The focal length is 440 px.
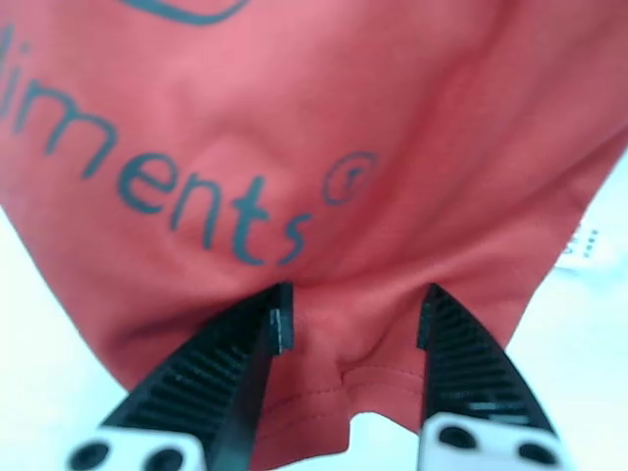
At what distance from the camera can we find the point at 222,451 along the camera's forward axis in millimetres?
78

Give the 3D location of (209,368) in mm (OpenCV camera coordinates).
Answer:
(-22, 28, 94)

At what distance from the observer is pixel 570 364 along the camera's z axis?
0.431 ft

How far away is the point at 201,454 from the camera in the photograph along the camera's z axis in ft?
0.238

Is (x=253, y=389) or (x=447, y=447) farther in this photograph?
(x=253, y=389)

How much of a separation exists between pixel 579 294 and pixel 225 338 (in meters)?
0.098

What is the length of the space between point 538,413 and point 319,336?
66 mm

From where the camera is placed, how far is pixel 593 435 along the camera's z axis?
0.136 metres

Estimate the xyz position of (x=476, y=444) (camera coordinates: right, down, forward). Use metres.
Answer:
(0.027, 0.035, 0.075)

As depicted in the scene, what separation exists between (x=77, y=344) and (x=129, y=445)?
0.108 meters

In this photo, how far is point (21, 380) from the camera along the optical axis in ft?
0.575

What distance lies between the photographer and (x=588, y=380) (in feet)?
0.433

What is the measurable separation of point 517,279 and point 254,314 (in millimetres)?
74

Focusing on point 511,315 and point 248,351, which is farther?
point 511,315

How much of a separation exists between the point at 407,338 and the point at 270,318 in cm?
4.5

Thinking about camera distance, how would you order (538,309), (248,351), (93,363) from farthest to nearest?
(93,363) > (538,309) > (248,351)

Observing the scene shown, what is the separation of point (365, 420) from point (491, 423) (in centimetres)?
7.9

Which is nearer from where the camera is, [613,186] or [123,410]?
[123,410]

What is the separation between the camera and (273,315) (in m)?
0.119

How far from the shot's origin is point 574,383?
0.436 feet

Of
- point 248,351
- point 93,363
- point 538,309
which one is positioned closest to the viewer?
point 248,351

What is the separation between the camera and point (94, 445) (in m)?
0.074

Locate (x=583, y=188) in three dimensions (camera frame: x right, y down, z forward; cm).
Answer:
(7.0, -1.2, 11.7)
